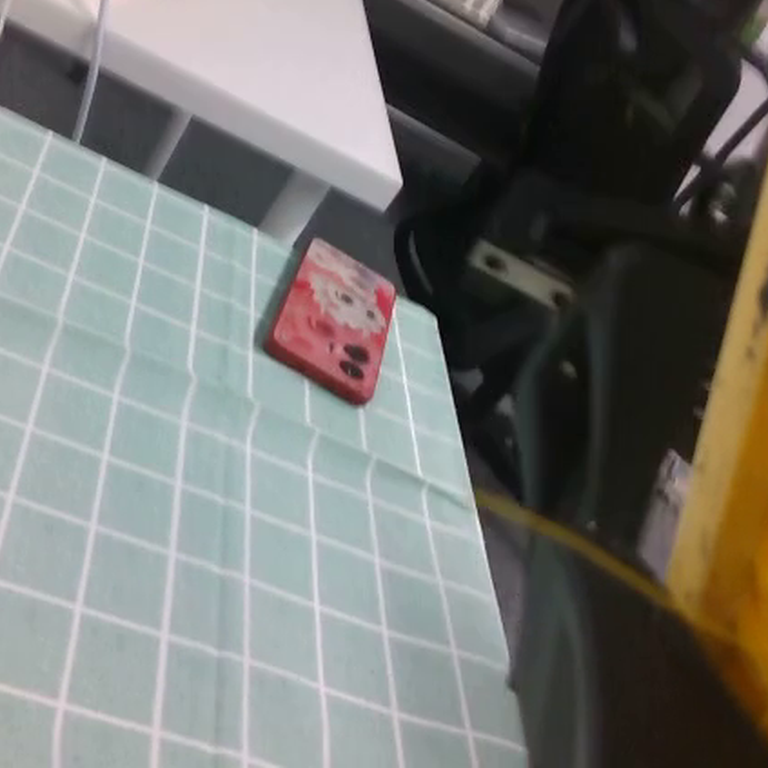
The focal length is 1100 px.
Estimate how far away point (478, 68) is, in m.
2.475
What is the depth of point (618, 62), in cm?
146.0
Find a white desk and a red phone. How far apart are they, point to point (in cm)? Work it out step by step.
White desk: pixel (253, 24), depth: about 110.5 cm
Red phone: pixel (333, 320), depth: about 71.9 cm
Difference in the image plane: about 31.5 cm
Depth difference = 110.5 - 71.9 = 38.6 cm
Straight-line distance = sqrt(difference in the image plane^2 + depth difference^2) = sqrt(31.5^2 + 38.6^2) = 49.8 cm
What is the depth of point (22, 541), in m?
0.464
